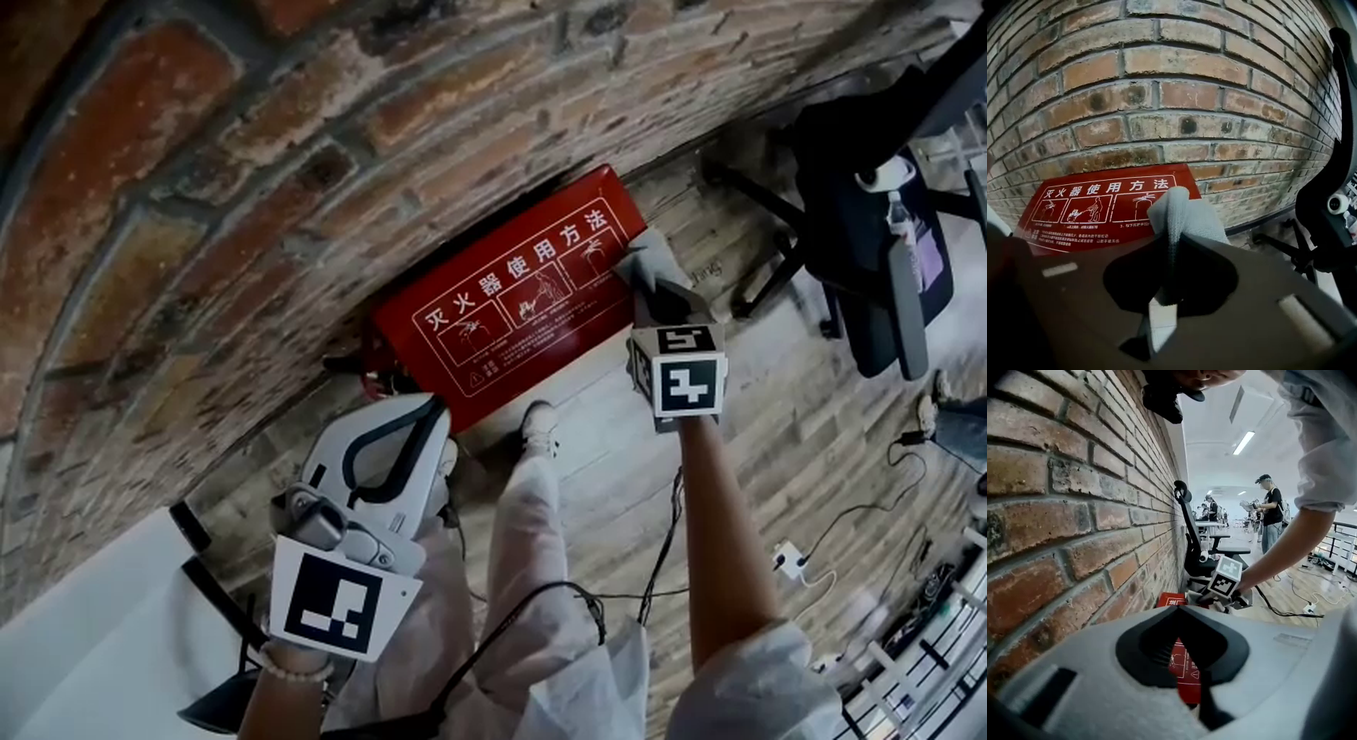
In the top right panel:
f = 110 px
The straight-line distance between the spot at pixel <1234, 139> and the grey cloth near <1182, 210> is 23.2 centimetres.
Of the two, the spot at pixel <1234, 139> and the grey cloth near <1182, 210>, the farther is the spot at pixel <1234, 139>.
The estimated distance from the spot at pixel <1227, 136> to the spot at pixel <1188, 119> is 10.2 centimetres.
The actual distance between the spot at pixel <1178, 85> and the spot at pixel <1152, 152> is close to 13.8 centimetres.
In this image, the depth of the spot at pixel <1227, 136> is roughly 22.2 centimetres.
